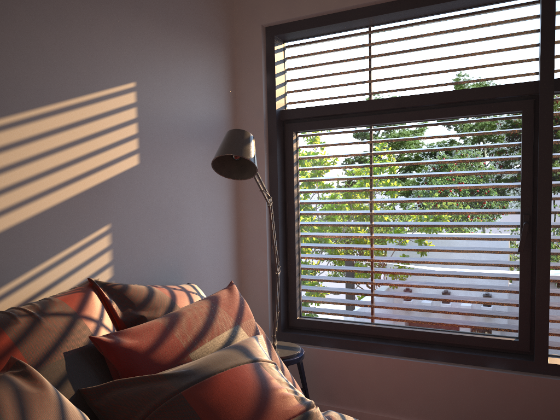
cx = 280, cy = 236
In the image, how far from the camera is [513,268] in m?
2.54

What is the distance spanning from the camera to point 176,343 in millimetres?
1636

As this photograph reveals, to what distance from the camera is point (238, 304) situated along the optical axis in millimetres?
1965

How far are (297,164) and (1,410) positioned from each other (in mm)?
2277

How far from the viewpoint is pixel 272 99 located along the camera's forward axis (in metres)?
2.95

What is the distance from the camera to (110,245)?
83.2 inches

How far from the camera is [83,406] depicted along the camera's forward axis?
140cm

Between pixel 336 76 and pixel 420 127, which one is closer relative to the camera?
pixel 420 127

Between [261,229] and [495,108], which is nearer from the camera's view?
[495,108]

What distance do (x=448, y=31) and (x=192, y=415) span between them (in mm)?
2338

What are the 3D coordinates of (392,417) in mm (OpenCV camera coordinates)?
(629, 1013, 2712)

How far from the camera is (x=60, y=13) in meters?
1.87

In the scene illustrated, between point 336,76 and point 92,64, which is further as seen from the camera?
point 336,76

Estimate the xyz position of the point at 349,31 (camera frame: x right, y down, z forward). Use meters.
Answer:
(0.41, -1.20, 2.83)

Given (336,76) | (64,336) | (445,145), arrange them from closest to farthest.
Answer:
(64,336) → (445,145) → (336,76)

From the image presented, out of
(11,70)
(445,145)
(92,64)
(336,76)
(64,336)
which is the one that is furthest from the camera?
(336,76)

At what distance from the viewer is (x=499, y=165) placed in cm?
253

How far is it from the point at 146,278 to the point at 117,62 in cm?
99

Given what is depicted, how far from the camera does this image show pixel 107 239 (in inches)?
82.6

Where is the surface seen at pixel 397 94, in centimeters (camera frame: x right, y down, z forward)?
(66, -80, 274)

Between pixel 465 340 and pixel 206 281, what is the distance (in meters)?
1.46

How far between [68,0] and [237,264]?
5.54 feet

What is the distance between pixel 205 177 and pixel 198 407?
1.64 m
